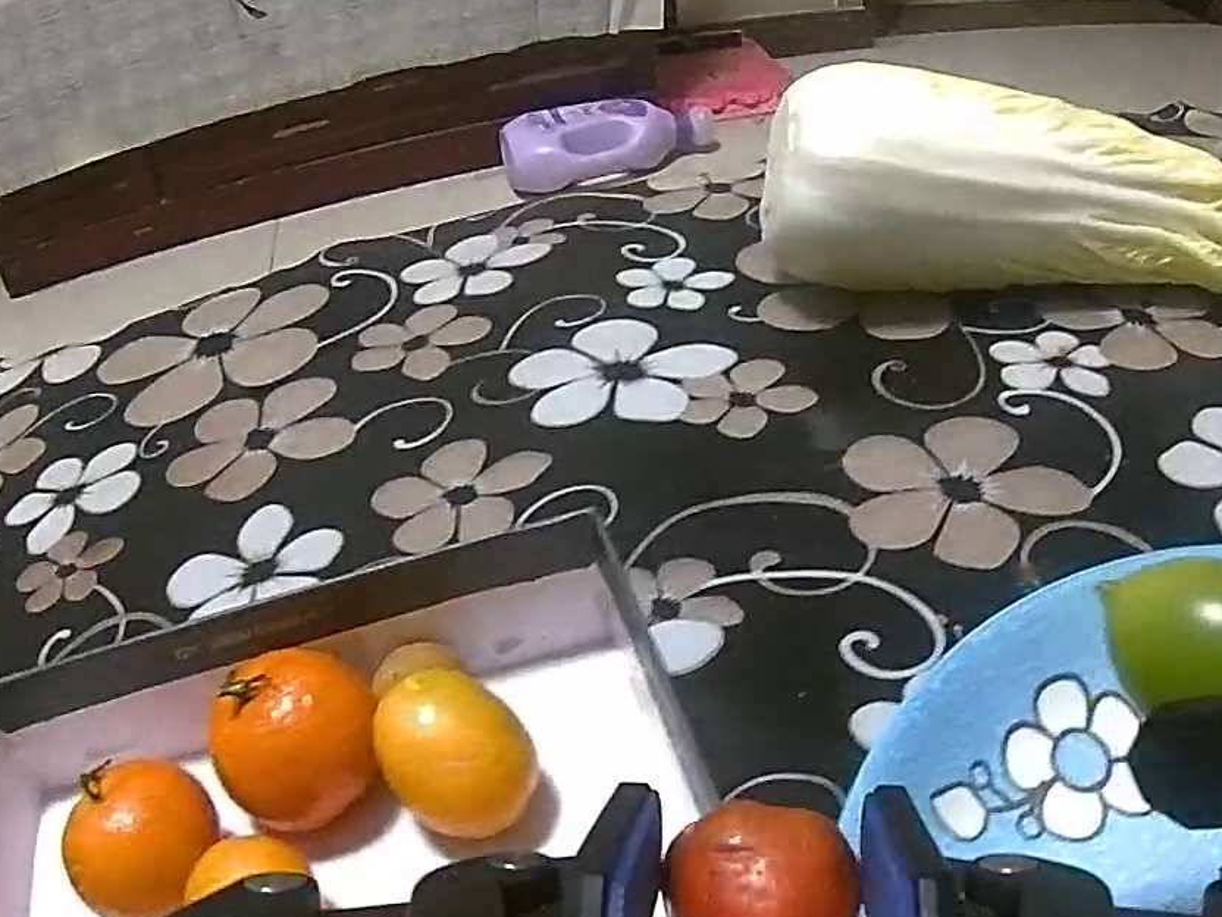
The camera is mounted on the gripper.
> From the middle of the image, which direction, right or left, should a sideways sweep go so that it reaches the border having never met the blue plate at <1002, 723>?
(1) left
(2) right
1
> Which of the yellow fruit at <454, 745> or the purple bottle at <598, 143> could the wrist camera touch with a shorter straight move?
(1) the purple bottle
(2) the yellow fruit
2
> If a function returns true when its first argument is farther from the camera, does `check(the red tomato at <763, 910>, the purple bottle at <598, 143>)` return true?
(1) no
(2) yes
1
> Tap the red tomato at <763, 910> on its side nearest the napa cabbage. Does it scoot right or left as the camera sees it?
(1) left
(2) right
1
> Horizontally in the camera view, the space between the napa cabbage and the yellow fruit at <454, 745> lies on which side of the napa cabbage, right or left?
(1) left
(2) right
1
